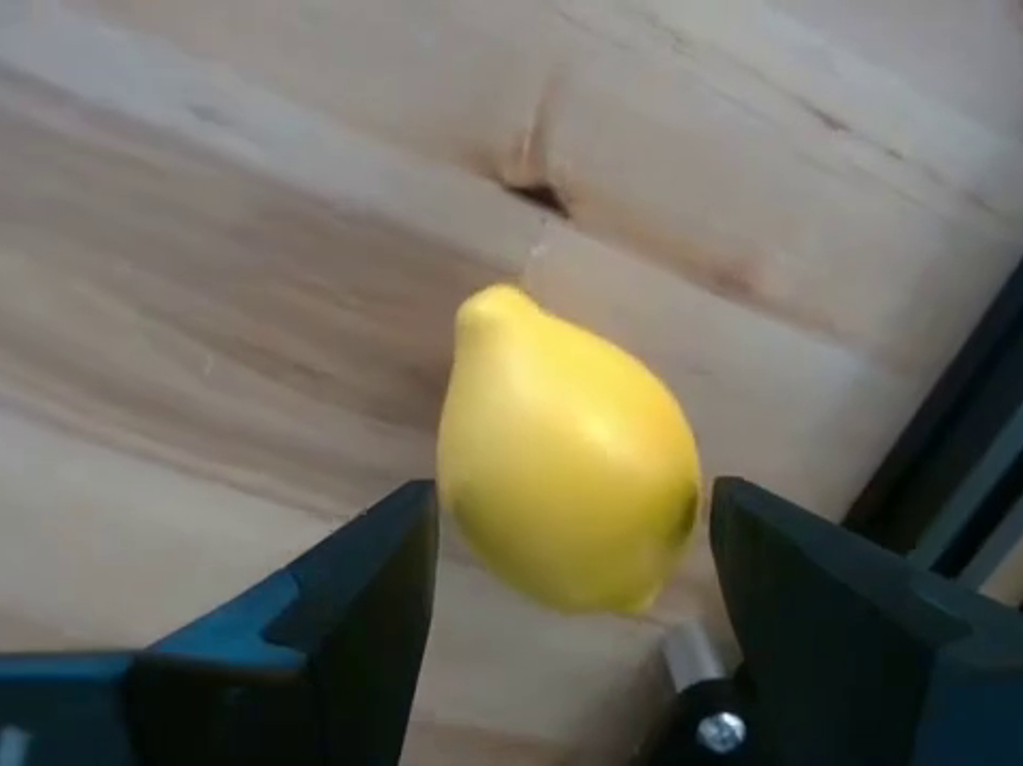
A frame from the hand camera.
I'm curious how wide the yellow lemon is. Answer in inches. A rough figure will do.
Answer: 2in
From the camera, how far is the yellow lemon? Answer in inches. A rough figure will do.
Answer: 4in
